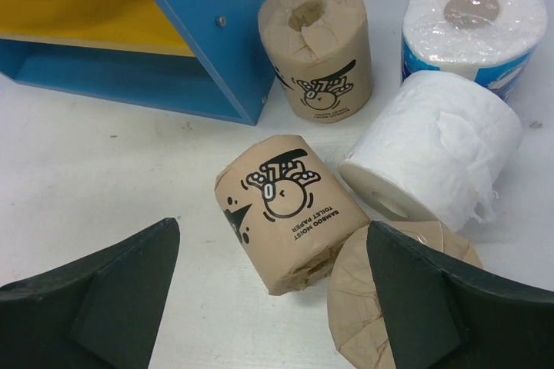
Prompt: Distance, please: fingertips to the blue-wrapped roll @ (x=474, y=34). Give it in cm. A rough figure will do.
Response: 23

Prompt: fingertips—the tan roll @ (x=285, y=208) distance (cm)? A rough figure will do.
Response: 12

